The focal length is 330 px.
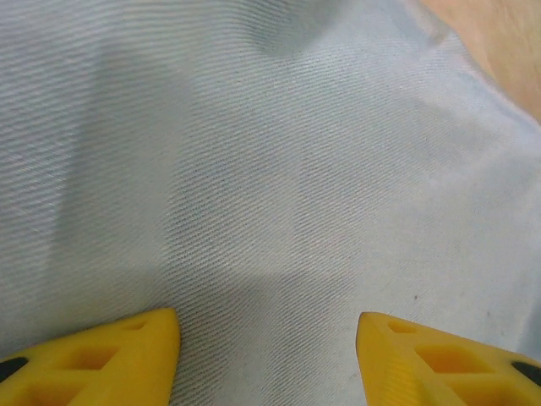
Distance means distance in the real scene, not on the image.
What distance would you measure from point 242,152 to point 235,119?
1.0 cm

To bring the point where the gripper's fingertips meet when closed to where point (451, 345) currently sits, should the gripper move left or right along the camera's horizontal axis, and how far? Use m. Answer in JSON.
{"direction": "right", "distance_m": 0.040}

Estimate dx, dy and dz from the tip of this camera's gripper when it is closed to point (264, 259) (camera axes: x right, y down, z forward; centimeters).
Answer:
(-0.1, -1.6, 1.9)

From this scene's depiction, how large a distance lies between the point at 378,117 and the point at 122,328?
0.408 ft

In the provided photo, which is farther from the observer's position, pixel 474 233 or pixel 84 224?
pixel 474 233

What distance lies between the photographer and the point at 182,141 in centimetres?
9.5

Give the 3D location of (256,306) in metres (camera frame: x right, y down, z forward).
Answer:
(-0.003, 0.034, 0.112)

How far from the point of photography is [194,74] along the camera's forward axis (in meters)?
0.096

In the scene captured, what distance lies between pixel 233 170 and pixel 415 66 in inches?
4.37

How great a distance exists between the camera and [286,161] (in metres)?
0.116

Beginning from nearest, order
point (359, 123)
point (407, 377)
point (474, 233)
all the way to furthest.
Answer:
point (407, 377) → point (359, 123) → point (474, 233)

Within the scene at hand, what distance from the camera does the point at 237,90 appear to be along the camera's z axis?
104 mm

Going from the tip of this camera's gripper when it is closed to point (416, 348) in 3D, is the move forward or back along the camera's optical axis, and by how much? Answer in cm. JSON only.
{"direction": "back", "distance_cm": 2.3}

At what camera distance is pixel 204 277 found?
0.101m

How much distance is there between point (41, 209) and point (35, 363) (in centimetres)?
3.3

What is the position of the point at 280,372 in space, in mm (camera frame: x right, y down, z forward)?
(6, 60, 120)

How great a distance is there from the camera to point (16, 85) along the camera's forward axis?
0.073m

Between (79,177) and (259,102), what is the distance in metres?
0.058

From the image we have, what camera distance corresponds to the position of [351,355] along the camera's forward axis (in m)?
0.141

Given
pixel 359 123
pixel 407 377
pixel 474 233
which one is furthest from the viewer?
pixel 474 233

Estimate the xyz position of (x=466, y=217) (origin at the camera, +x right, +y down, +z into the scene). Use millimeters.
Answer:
(116, 7, 189)

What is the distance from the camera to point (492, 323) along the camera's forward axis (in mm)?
220

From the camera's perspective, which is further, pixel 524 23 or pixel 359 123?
pixel 524 23

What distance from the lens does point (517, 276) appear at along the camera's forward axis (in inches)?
9.37

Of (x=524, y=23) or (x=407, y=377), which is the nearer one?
(x=407, y=377)

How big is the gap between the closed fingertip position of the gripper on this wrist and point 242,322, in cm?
1.8

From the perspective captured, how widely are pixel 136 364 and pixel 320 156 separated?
9.0 centimetres
